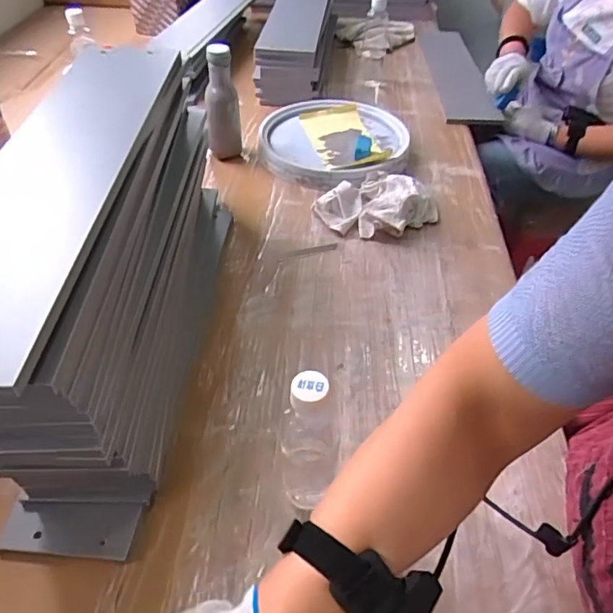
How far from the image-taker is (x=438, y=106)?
1.360 meters

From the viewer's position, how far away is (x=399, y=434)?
0.342m

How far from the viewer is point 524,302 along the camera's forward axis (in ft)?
1.006

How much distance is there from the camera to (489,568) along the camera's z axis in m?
0.511

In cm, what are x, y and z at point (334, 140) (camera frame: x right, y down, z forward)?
(5.9, -34.9, 110.8)

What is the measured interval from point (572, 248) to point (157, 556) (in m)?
0.463

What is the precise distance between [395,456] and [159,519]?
1.046ft

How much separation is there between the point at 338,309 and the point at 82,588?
17.83 inches

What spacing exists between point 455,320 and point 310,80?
0.785 m

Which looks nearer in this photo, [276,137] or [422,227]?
[422,227]

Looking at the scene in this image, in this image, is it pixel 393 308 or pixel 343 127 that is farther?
pixel 343 127

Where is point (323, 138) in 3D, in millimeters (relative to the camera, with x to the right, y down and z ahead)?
(36, -357, 1119)

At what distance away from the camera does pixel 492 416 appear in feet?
1.099

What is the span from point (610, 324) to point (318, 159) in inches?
33.15

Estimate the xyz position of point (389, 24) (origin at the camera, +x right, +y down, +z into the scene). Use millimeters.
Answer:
(253, -857, 1608)

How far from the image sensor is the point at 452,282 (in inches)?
32.12

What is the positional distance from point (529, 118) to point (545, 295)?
1.152 metres

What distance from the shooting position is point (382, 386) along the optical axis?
66.8 centimetres

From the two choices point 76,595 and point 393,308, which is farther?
point 393,308

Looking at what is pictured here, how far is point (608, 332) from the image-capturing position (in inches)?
10.51

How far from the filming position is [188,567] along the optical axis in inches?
20.06

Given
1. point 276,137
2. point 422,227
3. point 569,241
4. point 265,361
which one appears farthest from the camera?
point 276,137

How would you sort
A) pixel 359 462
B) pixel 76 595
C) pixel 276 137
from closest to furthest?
1. pixel 359 462
2. pixel 76 595
3. pixel 276 137
